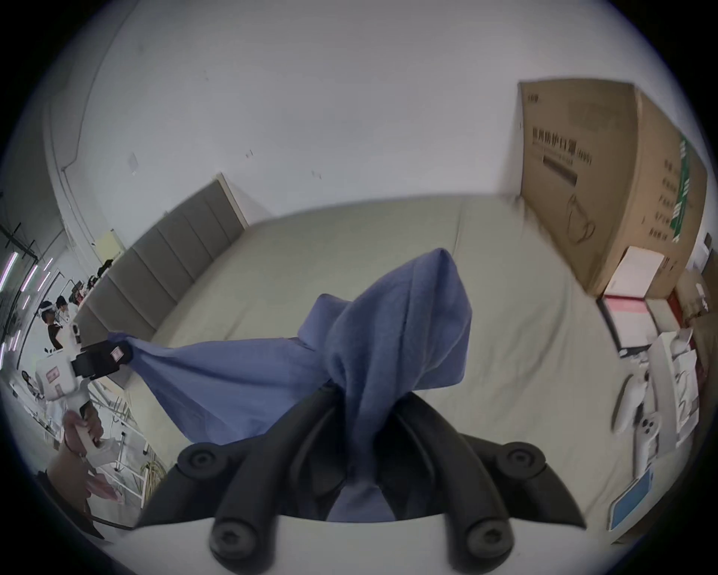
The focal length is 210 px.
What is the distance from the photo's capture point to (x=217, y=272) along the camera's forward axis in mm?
822

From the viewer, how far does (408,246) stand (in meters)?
0.587

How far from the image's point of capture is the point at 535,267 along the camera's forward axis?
0.415m

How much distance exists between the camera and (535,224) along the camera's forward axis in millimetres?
531

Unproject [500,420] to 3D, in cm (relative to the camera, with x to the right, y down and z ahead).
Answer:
(21.7, 20.3, 23.5)

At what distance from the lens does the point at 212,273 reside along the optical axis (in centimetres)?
84.2

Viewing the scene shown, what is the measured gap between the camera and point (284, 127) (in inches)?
29.24

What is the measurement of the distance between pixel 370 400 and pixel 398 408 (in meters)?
0.012

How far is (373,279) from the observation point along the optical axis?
52.4 cm

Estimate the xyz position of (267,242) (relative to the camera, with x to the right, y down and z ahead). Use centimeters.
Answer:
(-41.0, -20.5, 88.4)

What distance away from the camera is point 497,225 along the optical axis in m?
0.564

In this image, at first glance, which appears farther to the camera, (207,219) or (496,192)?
(207,219)

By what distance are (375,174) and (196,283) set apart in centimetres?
97.3

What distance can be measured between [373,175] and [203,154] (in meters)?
1.030

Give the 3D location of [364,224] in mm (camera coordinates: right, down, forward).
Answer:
(19, -228, 749)

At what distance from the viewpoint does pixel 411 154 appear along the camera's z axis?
2.427 feet

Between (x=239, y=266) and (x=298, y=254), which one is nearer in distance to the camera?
(x=298, y=254)

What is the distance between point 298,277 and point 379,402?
0.570 meters

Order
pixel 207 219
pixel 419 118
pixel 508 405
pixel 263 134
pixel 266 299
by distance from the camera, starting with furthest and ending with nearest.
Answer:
pixel 207 219 → pixel 263 134 → pixel 419 118 → pixel 266 299 → pixel 508 405

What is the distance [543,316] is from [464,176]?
674 millimetres

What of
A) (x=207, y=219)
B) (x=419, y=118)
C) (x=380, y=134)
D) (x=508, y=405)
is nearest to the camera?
(x=508, y=405)

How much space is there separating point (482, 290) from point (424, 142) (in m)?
0.643
